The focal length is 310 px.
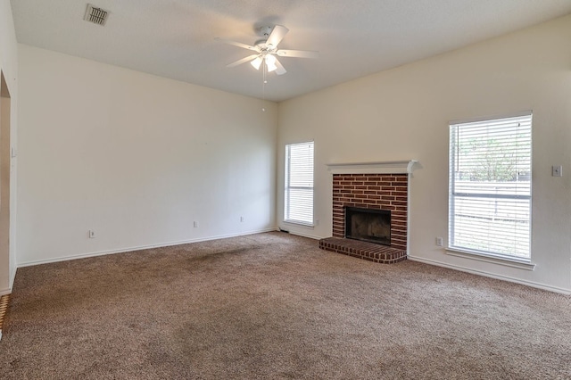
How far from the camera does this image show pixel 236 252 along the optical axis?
4898 mm

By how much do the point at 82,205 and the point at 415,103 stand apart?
5.10 metres

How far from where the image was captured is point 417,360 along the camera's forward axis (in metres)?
2.02

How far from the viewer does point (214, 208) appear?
5.99 metres

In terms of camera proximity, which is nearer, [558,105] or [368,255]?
[558,105]

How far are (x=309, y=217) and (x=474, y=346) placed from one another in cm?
421

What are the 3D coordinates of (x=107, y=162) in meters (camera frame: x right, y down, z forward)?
(-2.72, -0.42, 4.71)

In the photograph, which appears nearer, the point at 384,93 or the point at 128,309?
the point at 128,309

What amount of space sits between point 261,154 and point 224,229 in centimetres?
182

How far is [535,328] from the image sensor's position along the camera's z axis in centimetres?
247

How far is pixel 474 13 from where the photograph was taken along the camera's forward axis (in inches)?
125

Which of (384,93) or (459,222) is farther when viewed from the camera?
(384,93)

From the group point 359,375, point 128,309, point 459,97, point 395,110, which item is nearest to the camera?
point 359,375

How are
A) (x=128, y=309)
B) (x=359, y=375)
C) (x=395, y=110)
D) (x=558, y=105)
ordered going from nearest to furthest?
(x=359, y=375), (x=128, y=309), (x=558, y=105), (x=395, y=110)

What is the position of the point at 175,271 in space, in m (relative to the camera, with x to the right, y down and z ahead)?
(-1.40, 1.03, 3.90)

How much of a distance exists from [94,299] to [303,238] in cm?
381

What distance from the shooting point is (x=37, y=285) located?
11.0ft

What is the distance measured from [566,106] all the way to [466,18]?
140 cm

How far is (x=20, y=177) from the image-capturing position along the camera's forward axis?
158 inches

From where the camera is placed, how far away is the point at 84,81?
4477mm

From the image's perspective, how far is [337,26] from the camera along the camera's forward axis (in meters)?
3.43

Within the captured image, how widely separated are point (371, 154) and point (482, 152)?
1.65 metres

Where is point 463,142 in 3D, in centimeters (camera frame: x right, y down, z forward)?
(233, -63, 403)
